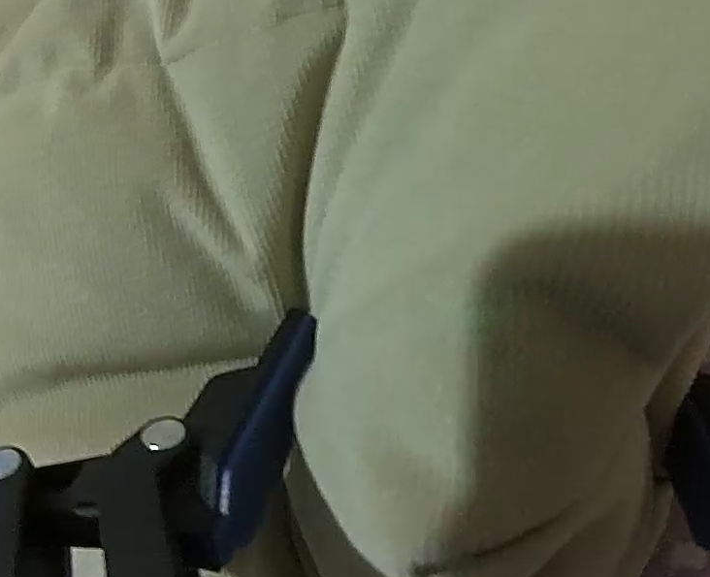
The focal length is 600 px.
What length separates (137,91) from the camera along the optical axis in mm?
132

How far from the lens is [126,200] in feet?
0.419

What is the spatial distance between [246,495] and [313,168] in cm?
6.8

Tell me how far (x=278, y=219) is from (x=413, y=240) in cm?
4.5

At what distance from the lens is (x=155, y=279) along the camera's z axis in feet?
0.418

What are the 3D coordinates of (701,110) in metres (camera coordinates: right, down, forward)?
(0.048, -0.024, 0.070)

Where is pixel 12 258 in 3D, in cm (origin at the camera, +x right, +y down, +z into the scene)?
(-8.4, -0.3, 13.0)

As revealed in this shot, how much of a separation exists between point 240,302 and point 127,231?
0.030 m

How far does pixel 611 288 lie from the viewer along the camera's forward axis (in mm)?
75

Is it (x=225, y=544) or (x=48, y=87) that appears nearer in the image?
(x=225, y=544)

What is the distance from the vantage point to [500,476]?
2.96 inches

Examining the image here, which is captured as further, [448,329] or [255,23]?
[255,23]

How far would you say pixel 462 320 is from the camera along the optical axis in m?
0.077

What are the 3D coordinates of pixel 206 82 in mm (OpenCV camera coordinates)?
(-36, -46, 130)

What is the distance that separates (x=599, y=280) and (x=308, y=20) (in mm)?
89

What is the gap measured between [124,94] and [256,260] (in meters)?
0.053

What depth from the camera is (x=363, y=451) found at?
3.41 inches

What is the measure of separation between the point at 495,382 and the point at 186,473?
4.6 cm

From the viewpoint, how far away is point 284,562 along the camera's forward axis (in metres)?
0.102

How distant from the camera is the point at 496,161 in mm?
83

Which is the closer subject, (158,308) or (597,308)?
(597,308)
